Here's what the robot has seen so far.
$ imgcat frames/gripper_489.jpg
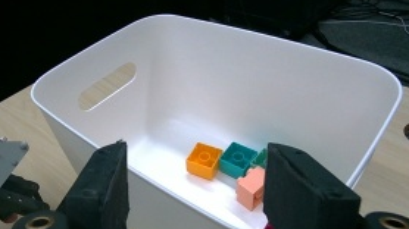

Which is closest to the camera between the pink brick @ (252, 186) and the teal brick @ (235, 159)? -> pink brick
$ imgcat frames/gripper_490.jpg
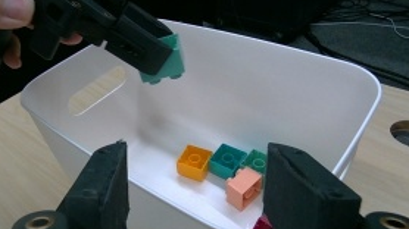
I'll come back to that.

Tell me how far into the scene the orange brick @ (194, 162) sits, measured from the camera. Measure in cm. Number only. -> 36.1
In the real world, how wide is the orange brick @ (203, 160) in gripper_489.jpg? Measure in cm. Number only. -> 3.6
